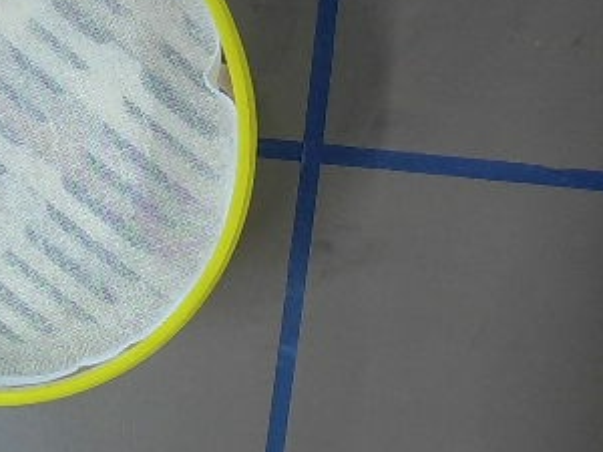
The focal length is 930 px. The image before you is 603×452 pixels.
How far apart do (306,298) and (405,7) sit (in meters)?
0.153

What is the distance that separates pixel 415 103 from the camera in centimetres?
48.7

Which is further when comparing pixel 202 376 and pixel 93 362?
pixel 202 376

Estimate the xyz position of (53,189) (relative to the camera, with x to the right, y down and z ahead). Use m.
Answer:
(-0.106, -0.016, 0.396)

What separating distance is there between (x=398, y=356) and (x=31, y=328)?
0.199 m

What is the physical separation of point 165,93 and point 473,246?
18.9cm

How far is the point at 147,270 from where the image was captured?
1.308ft

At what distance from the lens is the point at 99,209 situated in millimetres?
397

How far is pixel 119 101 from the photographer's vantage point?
1.293 ft

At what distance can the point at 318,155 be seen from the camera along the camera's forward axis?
0.486 m

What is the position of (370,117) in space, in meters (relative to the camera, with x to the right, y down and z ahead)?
(0.034, -0.054, 0.486)

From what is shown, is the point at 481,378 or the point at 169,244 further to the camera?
the point at 481,378

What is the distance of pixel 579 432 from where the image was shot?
1.668 ft

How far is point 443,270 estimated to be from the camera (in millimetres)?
495

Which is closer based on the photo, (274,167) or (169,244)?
(169,244)

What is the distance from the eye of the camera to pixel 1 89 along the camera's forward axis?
39.1cm

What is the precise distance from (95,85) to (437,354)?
9.02 inches

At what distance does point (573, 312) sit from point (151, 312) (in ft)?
0.756

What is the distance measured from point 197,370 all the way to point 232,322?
0.032 metres

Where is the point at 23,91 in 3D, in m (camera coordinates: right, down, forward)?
(-0.117, -0.057, 0.392)

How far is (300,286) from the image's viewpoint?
492mm
